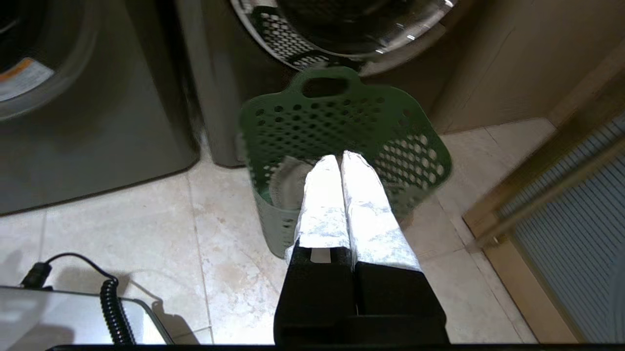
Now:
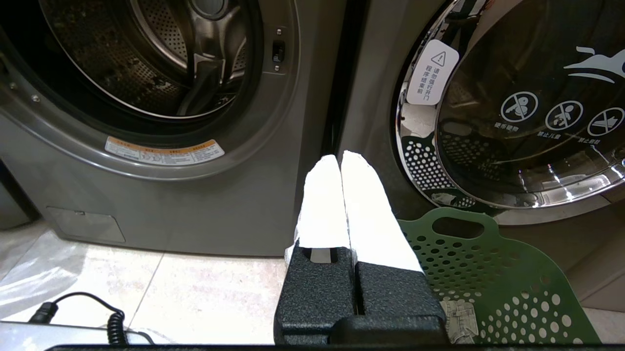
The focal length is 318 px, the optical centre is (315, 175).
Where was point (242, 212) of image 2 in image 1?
[111, 135]
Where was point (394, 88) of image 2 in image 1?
out of view
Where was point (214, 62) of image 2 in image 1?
out of view
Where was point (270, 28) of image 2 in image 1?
out of view
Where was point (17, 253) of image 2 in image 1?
out of view
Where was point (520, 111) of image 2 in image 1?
out of view
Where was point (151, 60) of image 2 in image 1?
out of view
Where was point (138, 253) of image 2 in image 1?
[13, 217]
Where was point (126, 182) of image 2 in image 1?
out of view
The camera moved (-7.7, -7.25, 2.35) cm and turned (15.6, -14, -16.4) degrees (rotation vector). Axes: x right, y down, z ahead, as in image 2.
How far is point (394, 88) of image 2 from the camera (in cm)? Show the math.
Match in image 1: out of view, so can't triangulate
Estimated depth ≈ 50.8 cm
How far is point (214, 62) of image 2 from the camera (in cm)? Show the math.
Match in image 1: out of view, so can't triangulate
Estimated depth ≈ 102.4 cm
